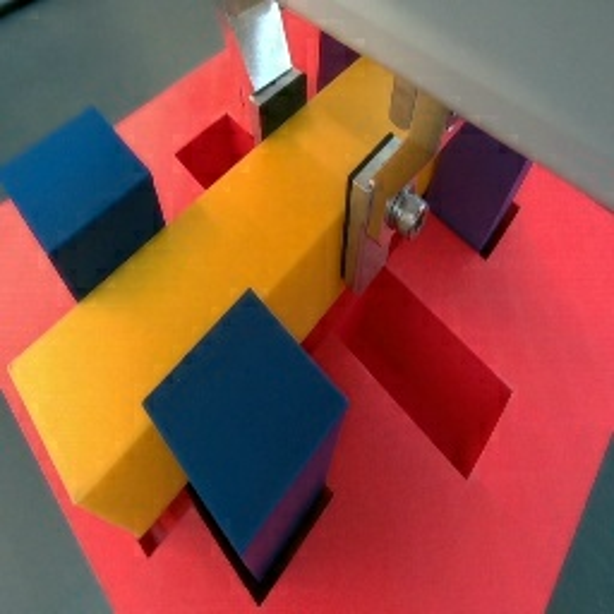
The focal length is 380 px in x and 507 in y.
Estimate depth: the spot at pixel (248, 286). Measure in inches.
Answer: The spot at pixel (248, 286) is at a depth of 4.0 inches.
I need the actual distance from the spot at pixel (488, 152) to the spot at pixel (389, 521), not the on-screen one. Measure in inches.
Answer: From the spot at pixel (488, 152) to the spot at pixel (389, 521) it is 4.2 inches.
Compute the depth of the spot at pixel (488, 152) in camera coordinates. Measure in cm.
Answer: In this image, the depth of the spot at pixel (488, 152) is roughly 13.9 centimeters.
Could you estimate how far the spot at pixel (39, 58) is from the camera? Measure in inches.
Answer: From the viewpoint of this photo, the spot at pixel (39, 58) is 11.4 inches away.
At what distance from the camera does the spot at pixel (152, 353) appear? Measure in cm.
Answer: From where the picture was taken, the spot at pixel (152, 353) is about 9.2 centimeters away.
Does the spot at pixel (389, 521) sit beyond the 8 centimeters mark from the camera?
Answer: Yep
